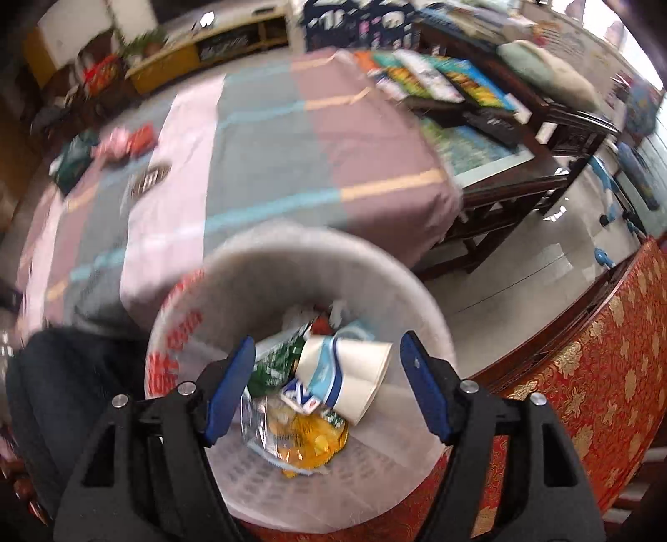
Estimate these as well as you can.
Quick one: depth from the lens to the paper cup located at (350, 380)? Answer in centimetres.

23.7 centimetres.

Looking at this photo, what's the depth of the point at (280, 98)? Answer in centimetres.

36.6 centimetres.

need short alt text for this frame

Gripper over a lined trash bin

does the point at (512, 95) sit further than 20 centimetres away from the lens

Yep.

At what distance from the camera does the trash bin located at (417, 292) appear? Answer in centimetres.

20.7 centimetres.

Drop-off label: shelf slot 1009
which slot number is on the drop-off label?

Slot 1009

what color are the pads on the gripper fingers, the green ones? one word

Blue

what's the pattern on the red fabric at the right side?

It has a gold floral pattern.

